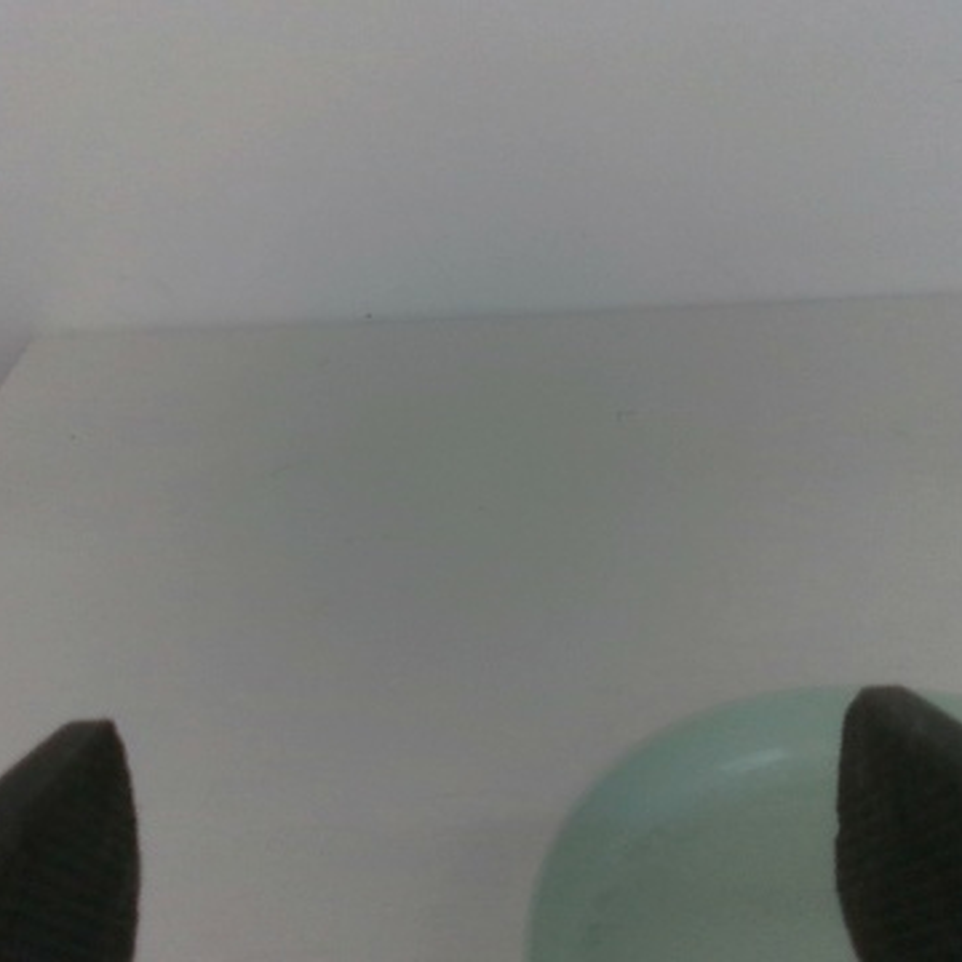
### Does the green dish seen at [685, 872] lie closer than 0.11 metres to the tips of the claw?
nope

